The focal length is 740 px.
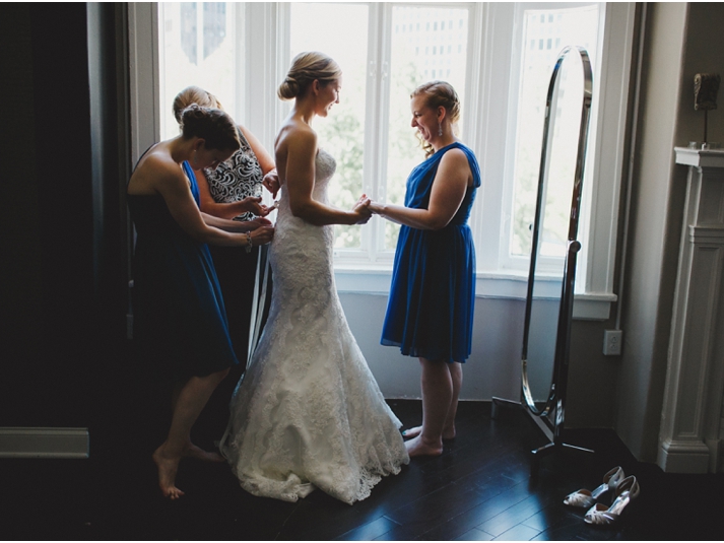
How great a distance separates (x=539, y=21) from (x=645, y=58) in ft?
1.67

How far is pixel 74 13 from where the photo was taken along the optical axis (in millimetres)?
2628

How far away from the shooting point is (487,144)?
345 centimetres

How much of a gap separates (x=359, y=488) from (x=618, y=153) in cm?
180

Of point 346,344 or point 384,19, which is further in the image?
point 384,19

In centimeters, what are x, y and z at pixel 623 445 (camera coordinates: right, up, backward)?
(113, -75, -320)

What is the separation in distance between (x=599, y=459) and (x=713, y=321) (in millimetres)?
714

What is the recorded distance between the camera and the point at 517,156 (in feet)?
11.4

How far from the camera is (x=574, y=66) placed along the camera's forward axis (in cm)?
288

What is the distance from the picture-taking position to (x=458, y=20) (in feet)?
11.2

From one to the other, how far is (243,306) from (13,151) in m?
1.03

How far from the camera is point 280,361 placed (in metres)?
2.68

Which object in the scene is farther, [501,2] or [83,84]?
[501,2]

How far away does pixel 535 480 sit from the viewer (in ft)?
9.19

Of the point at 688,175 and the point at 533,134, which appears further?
the point at 533,134

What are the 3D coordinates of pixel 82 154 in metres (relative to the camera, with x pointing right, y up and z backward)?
(-1.04, 0.43, -2.72)

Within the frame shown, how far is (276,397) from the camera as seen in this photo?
2.63m

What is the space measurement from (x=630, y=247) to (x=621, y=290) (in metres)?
0.20

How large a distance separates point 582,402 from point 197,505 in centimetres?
181

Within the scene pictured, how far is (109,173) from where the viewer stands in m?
3.14

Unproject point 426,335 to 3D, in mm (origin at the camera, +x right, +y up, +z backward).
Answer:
(255, -251, -2892)
